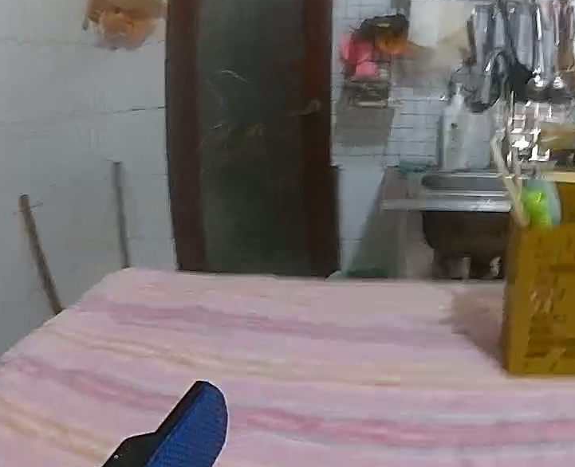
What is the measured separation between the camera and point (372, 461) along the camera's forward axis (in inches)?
11.30

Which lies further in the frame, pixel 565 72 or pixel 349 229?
pixel 349 229

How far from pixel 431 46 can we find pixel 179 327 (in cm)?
122.6

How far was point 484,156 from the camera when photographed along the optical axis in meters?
1.532

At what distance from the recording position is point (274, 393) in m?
0.371

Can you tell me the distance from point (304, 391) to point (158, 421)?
11.7 centimetres

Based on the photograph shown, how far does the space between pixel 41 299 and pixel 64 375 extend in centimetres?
120.9

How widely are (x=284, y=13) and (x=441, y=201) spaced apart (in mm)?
975

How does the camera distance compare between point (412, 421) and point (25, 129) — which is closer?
point (412, 421)

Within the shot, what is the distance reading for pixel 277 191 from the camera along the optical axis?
5.918 ft

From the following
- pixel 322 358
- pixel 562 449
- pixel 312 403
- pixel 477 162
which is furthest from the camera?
pixel 477 162

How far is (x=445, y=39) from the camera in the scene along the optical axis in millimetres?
1381

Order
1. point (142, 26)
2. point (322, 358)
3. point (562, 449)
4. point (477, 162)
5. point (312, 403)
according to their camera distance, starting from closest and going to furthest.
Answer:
point (562, 449)
point (312, 403)
point (322, 358)
point (477, 162)
point (142, 26)

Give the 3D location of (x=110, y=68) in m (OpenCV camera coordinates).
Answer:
(-0.734, -0.636, 1.796)

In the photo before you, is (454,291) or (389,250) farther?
(389,250)

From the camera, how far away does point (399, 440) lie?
30.3 cm

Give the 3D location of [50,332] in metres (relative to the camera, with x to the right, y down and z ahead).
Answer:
(-0.256, 0.098, 0.470)

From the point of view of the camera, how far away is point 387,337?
1.467 feet

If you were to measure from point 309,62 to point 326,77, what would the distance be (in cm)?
8.2

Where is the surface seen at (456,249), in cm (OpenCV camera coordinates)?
(43.0, 4.1, 120.7)

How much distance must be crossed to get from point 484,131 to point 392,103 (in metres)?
0.322

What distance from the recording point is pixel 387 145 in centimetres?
164.5

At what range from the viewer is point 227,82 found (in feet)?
5.730
